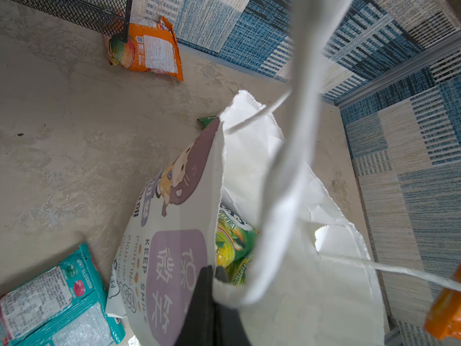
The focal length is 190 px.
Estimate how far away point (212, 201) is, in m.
0.101
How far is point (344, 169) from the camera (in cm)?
67.1
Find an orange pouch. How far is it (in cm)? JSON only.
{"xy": [149, 53], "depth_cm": 37.9}
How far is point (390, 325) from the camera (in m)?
0.611
